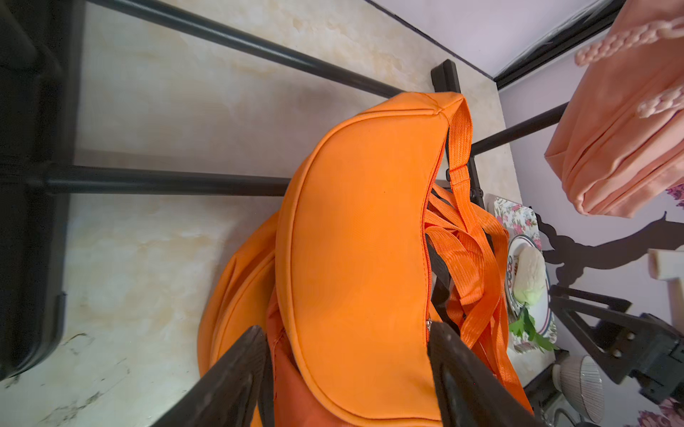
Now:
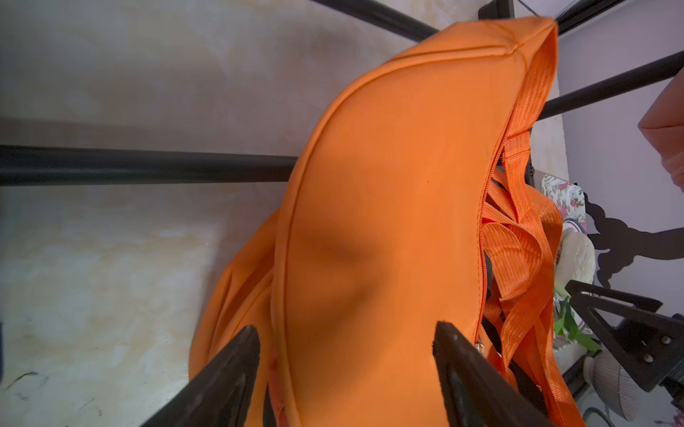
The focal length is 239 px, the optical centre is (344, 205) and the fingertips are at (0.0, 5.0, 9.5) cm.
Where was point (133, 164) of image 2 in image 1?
[169, 179]
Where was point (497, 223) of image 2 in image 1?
[440, 227]
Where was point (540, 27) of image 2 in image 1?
[455, 99]
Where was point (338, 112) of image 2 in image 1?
[323, 148]
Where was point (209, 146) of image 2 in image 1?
[219, 170]
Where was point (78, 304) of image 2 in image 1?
[120, 284]
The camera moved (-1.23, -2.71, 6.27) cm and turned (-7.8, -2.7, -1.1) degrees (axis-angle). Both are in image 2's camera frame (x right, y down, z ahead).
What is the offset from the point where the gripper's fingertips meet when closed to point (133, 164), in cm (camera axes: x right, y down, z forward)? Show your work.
In image 1: (169, 179)
Lens distortion: small
Without the rotation = (169, 179) rotated by (7.8, 2.7, 1.1) degrees = (183, 144)
Parallax in x = 183 - 133 = 50 px
Pixels from centre = 183 - 344 = -161 px
Depth = (focal length * move right - pixels from centre * move ahead) / parallax = (239 * (-1.23) - (-161) * 6.27) / 50 = (-293.97 - (-1009.47)) / 50 = 715.5 / 50 = 14.3 cm
Right of the camera ~ -12.7 cm
Down from the camera ~ -2.3 cm
Offset = (right, down, depth) - fingertips = (-12.7, -2.3, 14.3) - (0.0, 5.0, 9.5) = (-12.7, -7.3, 4.8) cm
Between the fingers? no
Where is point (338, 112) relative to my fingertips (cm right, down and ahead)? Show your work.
In image 1: (323, 148)
Lens distortion: small
Without the rotation = (323, 148) rotated by (7.8, 2.7, 1.1) degrees = (335, 112)
Parallax in x = 335 - 338 = -3 px, too small to triangulate
Depth ~ 10.4 cm
Right of the camera ~ -0.2 cm
Down from the camera ~ -3.8 cm
Offset = (right, down, depth) - fingertips = (-0.2, -3.8, 10.4) - (0.0, 5.0, 9.5) = (-0.2, -8.8, 0.9) cm
Between the fingers? no
